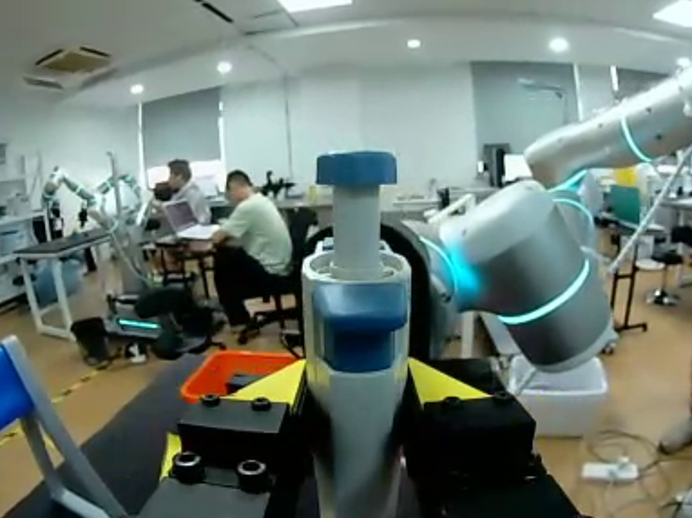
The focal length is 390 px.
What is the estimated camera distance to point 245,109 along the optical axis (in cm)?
529.2

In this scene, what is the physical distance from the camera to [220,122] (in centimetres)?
538.2

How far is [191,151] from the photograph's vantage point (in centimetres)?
557.2

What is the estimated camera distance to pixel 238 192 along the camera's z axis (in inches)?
107.57

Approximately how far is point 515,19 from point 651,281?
293.2 centimetres

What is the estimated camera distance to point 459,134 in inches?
197.23

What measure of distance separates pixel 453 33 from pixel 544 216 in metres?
4.14

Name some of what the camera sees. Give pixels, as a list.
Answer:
- white pipette (357, 421)
- orange bin (232, 366)

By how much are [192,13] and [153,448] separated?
3432 mm

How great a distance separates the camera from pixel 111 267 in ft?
15.58

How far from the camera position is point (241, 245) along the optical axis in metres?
2.48

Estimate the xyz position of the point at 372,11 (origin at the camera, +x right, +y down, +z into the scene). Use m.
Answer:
(0.249, -2.374, 3.152)

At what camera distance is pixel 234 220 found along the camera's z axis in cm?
243.3

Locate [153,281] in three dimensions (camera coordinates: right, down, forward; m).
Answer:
(-1.550, 0.213, 2.828)

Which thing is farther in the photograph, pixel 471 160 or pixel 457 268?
pixel 471 160

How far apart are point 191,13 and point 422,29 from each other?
7.641 ft

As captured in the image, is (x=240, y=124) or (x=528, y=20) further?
(x=240, y=124)

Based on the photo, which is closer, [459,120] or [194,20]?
[194,20]
